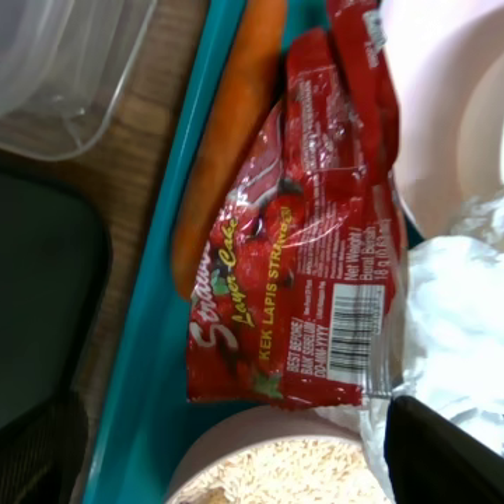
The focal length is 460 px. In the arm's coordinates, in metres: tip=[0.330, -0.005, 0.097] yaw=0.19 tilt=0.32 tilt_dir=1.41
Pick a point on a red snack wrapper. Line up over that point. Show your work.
Red snack wrapper: at (297, 310)
Going straight down, the gripper lands at: (216, 336)
Offset right in the image ≈ 0.028 m
Offset up in the image ≈ 0.006 m
Image right, in the arm's axes = (cos(yaw), sin(yaw)) = (cos(0.19), sin(0.19)) = (0.982, 0.189)
Image up, in the arm's axes = (-sin(yaw), cos(yaw)) = (-0.189, 0.982)
Move = offset right × image right + offset up × image up = 0.028 × (0.982, 0.189) + 0.006 × (-0.189, 0.982) = (0.026, 0.011) m
Target = tip + move = (0.330, -0.005) + (0.026, 0.011) = (0.356, 0.006) m
Distance to move = √(0.026² + 0.011²) = 0.028 m
Lined up before moving (within 0.02 m)? 0.028 ≥ 0.02, so no
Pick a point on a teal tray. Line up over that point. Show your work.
Teal tray: at (150, 424)
Going straight down, the gripper lands at: (216, 336)
Offset right in the image ≈ -0.026 m
Offset up in the image ≈ -0.057 m
Image right, in the arm's axes = (cos(yaw), sin(yaw)) = (cos(0.19), sin(0.19)) = (0.982, 0.189)
Image up, in the arm's axes = (-sin(yaw), cos(yaw)) = (-0.189, 0.982)
Move = offset right × image right + offset up × image up = -0.026 × (0.982, 0.189) + (-0.057) × (-0.189, 0.982) = (-0.015, -0.061) m
Target = tip + move = (0.330, -0.005) + (-0.015, -0.061) = (0.315, -0.066) m
Distance to move = √((-0.015)² + (-0.061)²) = 0.063 m
Lined up before moving (within 0.02 m)? 0.063 ≥ 0.02, so no
